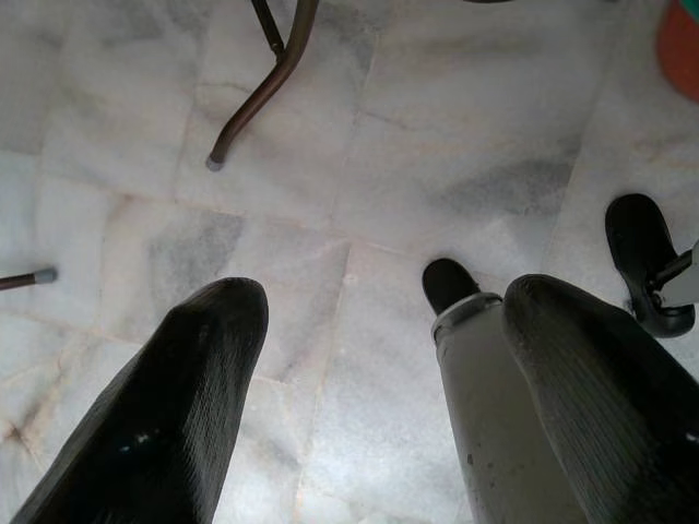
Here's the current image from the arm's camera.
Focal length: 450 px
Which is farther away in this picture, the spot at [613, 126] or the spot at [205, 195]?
spot at [205, 195]
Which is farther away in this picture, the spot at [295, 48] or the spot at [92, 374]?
spot at [92, 374]
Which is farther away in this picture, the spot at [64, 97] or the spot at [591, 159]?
spot at [64, 97]
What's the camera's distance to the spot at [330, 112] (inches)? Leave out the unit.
26.4
